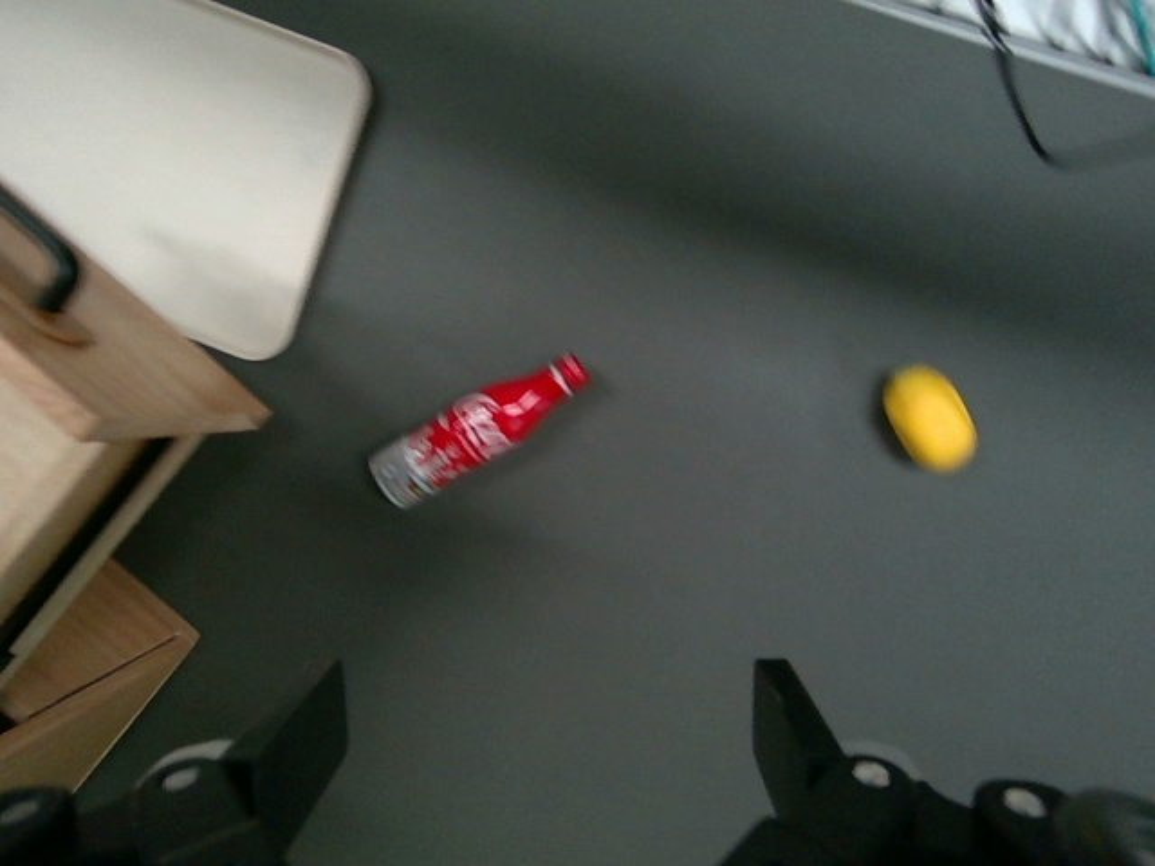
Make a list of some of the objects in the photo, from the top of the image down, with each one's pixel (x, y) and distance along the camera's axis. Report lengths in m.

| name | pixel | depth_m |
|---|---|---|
| white tray | [199, 150] | 0.590 |
| wooden drawer cabinet | [101, 401] | 0.299 |
| yellow lemon | [928, 415] | 0.540 |
| red bottle | [484, 424] | 0.556 |

